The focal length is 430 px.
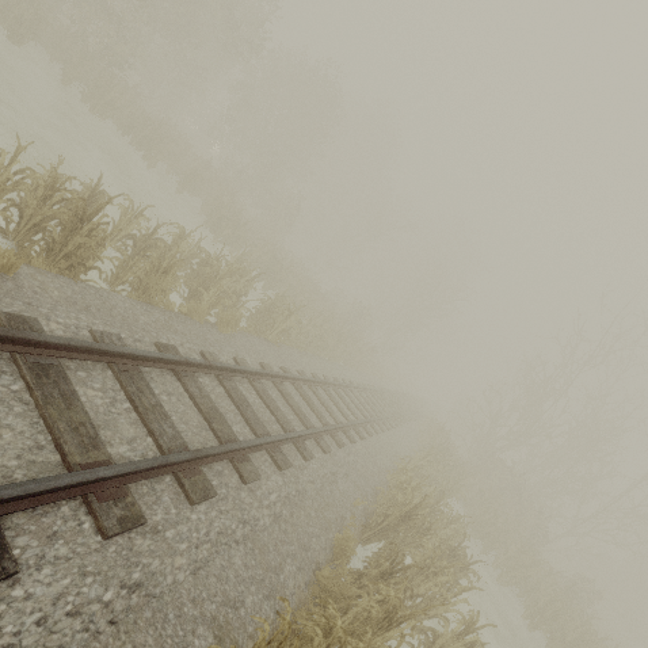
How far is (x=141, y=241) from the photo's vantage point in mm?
9660

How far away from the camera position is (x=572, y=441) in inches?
1208

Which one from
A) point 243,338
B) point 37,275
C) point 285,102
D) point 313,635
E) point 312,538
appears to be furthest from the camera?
point 285,102

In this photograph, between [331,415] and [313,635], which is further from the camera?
[331,415]

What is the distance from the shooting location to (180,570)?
376 centimetres

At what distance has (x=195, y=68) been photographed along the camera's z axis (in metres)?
28.3

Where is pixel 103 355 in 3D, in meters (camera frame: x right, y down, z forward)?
(-2.58, 0.38, 4.84)

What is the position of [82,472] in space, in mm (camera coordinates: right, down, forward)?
(-1924, 1182, 3207)

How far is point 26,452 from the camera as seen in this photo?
3.19 metres

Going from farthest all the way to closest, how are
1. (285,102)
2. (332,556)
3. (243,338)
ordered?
(285,102)
(243,338)
(332,556)

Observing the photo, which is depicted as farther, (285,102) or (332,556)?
(285,102)

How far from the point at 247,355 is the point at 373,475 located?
4.86 metres

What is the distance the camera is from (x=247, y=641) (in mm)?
3999

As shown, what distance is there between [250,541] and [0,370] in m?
3.29

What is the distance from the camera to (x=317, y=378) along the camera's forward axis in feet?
40.6

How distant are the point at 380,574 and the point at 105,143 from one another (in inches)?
717

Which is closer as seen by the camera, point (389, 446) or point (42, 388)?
point (42, 388)

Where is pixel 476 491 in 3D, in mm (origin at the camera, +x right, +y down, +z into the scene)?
(8244, 9233, 23999)

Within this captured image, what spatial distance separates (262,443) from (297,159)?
32.4 meters

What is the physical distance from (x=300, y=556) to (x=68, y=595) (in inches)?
141
